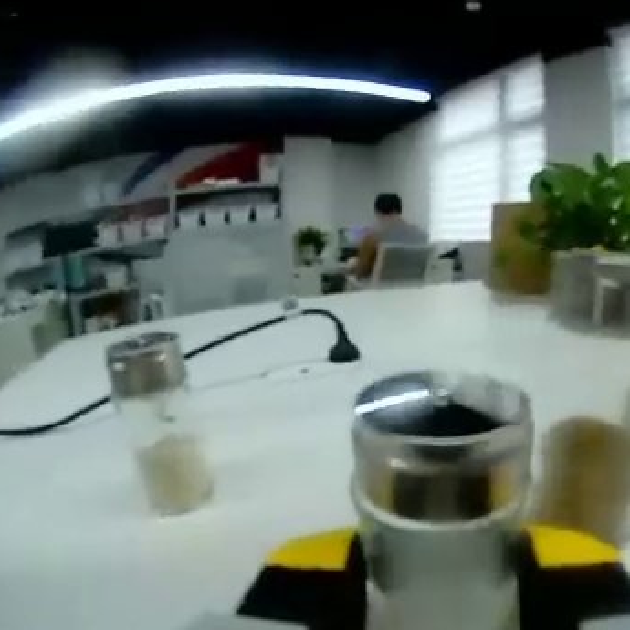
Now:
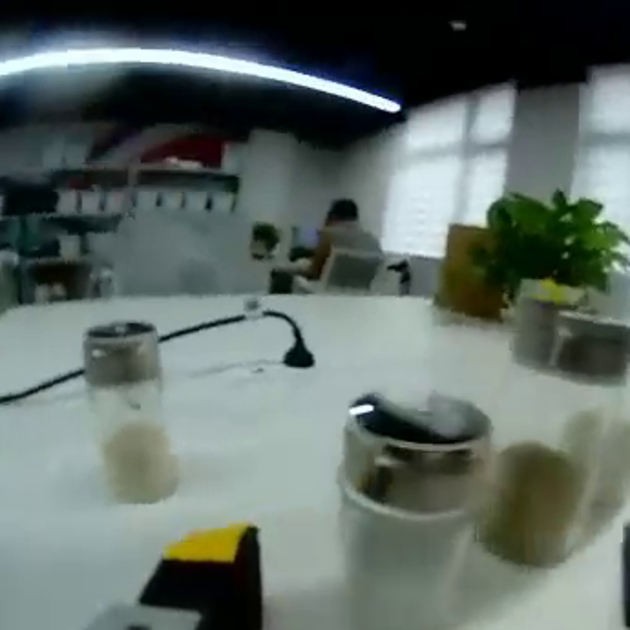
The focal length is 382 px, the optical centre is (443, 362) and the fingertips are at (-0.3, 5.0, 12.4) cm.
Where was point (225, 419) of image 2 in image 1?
[267, 421]
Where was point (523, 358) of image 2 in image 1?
[563, 320]
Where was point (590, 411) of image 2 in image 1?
out of view
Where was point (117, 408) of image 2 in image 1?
[149, 421]
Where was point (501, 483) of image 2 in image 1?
[550, 467]
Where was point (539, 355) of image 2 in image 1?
[581, 312]
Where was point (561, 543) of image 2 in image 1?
[622, 529]
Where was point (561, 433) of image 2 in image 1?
[612, 403]
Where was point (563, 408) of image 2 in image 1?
[612, 373]
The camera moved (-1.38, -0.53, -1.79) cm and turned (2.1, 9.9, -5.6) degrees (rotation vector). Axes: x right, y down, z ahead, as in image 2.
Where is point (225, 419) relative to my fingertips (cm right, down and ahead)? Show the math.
Match in image 1: (267, 421)
Lens distortion: too large to triangulate
Estimated depth: about 26.1 cm
Right of the camera: about -17.0 cm
Down from the camera: about 4.4 cm
Offset = (right, down, depth) - fingertips = (-17.0, 4.4, 26.1) - (-0.3, 5.0, 12.4) = (-16.7, -0.6, 13.7) cm
If I closed now, would that point be between the fingertips? no
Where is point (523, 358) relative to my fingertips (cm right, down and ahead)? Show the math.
Match in image 1: (563, 320)
Lens distortion: too large to triangulate
Estimated depth: about 15.6 cm
Right of the camera = (x - centre x) * depth / focal length = (523 - 443) * 15.6 / 382 = 3.3 cm
Down from the camera = (y - centre y) * depth / focal length = (358 - 362) * 15.6 / 382 = -0.2 cm
Offset = (right, down, depth) - fingertips = (3.3, -0.2, 15.6) - (-0.3, 5.0, 12.4) = (3.6, -5.2, 3.2) cm
If I closed now, would that point be between the fingertips? no
